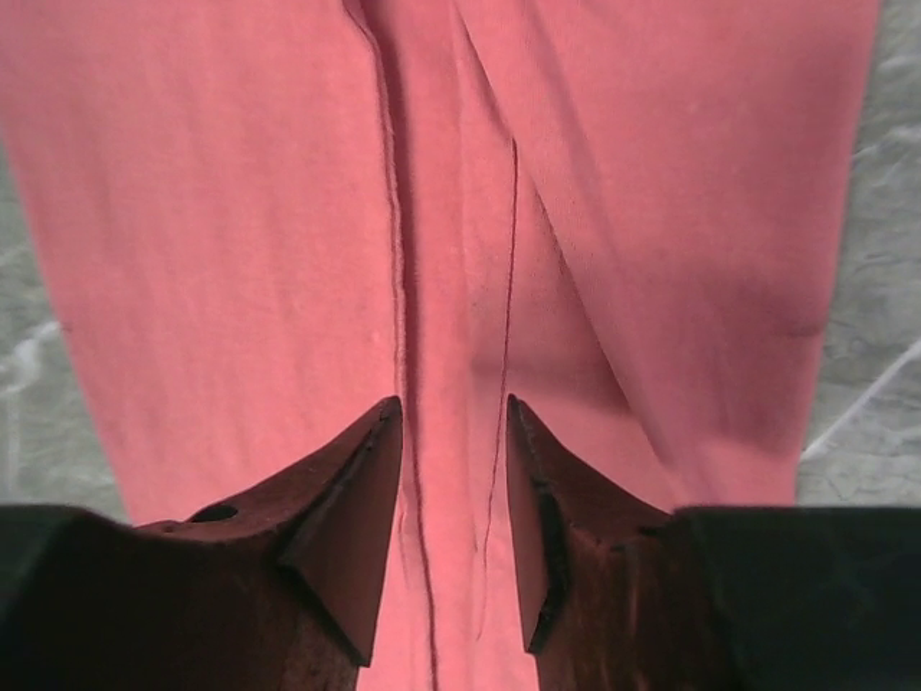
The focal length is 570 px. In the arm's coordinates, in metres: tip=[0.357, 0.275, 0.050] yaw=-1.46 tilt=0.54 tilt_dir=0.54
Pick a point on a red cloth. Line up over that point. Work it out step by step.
Red cloth: pixel (311, 209)
Going straight down, the gripper lands at: (483, 359)
Offset right in the image ~ -0.054 m
Offset up in the image ~ 0.045 m
Image right, in the arm's axes = (cos(yaw), sin(yaw)) = (cos(-1.46), sin(-1.46)) = (0.111, -0.994)
Image up, in the arm's axes = (-sin(yaw), cos(yaw)) = (0.994, 0.111)
Move = offset right * image right + offset up * image up = -0.054 * (0.111, -0.994) + 0.045 * (0.994, 0.111) = (0.039, 0.059) m
New position = tip + move = (0.357, 0.275) + (0.039, 0.059) = (0.396, 0.334) m
Distance to move = sqrt(0.039**2 + 0.059**2) = 0.071 m
Lined up before moving (within 0.02 m)? 0.071 >= 0.02, so no
